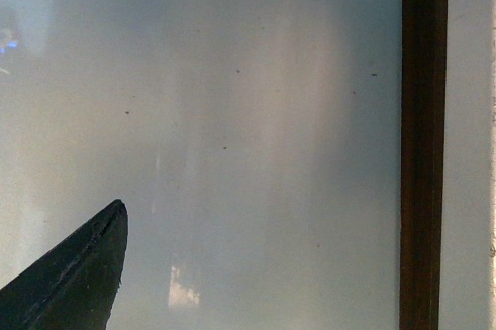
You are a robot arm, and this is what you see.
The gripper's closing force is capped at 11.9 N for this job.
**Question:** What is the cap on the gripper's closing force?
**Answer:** 11.9 N

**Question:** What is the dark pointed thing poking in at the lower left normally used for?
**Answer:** Gripping objects, as a gripper finger

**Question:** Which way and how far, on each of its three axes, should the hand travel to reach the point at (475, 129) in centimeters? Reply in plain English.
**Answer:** Your fingertips get to the point at (475, 129) if you move the hand 3.6 centimeters to the right, 2.8 centimeters up and 0.7 centimeters back.

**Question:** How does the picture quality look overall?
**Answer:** Dim, grainy and a bit hazy

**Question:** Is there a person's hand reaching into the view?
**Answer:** No

